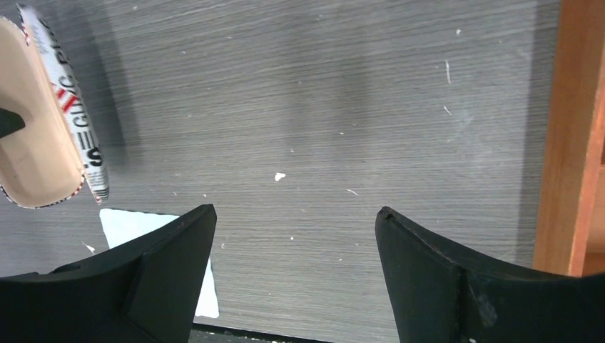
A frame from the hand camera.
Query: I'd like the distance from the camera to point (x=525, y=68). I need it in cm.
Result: 19.8 cm
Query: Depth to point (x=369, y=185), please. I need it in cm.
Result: 25.5 cm
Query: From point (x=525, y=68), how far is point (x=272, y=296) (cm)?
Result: 29.5 cm
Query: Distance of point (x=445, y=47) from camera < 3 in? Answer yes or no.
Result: No
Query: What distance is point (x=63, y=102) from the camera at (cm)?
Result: 25.2 cm
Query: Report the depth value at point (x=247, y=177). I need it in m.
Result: 0.283 m
